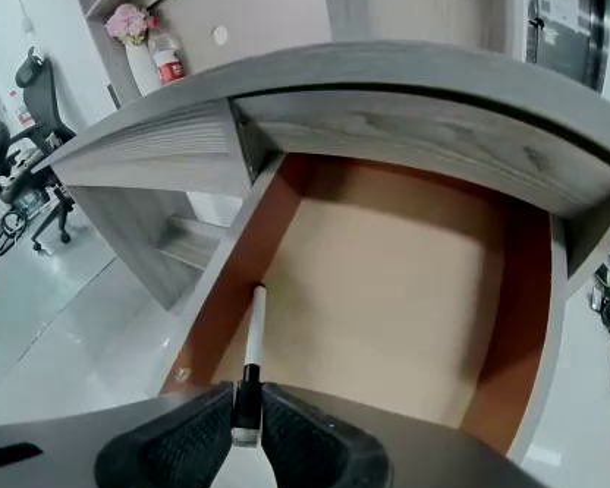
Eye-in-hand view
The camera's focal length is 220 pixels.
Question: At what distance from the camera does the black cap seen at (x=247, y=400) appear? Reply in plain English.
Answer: The black cap seen at (x=247, y=400) sits about 9.1 cm away.

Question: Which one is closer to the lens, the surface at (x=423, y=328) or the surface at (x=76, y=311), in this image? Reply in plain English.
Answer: The surface at (x=423, y=328).

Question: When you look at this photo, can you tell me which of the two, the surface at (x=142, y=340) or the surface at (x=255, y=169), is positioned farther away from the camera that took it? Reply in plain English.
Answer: I think the surface at (x=142, y=340).

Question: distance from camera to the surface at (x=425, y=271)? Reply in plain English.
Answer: Somewhere near 15.4 cm.

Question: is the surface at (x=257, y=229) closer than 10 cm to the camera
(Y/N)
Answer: N.

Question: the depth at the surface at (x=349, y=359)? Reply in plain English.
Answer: It's about 13.6 cm away.

